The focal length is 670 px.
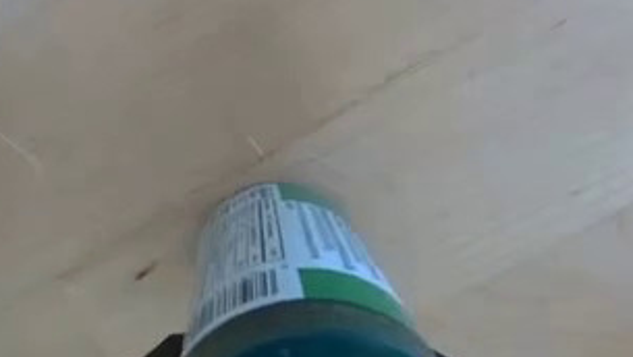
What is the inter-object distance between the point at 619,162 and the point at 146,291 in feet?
0.336

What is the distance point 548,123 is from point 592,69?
0.042 feet

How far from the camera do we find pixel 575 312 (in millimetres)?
155

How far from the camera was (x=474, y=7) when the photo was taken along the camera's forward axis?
13.8 cm

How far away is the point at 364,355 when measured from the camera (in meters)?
0.069

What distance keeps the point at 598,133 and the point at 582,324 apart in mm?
43

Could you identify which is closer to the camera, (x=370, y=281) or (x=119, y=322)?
(x=370, y=281)

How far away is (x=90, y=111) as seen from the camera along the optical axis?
0.131m

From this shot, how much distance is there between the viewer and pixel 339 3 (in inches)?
5.27

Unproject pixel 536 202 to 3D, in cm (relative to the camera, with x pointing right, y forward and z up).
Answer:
(4.5, 14.8, -0.5)

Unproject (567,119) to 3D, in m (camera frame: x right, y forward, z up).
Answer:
(0.050, 0.145, 0.011)

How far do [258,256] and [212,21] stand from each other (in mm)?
55

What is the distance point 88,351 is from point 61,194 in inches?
1.44

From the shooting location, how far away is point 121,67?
0.428 ft

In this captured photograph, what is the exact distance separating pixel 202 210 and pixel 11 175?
0.040 m

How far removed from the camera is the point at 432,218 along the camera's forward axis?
0.146 metres

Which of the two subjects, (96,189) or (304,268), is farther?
(96,189)

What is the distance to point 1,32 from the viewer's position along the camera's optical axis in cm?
12.6

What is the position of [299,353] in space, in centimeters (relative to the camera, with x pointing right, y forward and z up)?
(-0.2, 6.9, -1.8)

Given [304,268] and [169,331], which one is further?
[169,331]

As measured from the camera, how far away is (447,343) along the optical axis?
153 millimetres
